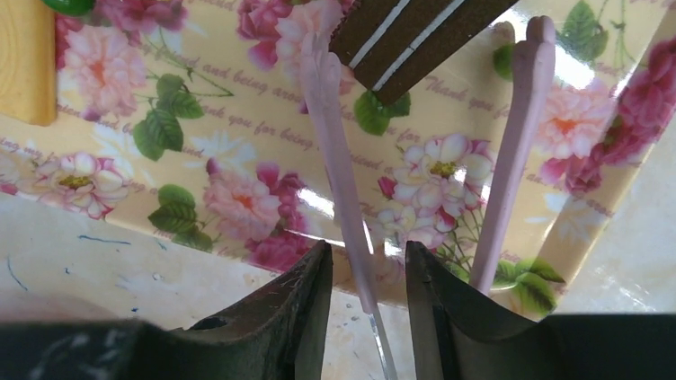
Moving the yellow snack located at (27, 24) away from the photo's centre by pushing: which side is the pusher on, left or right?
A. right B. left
A
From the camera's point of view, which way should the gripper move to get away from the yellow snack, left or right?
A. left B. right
B
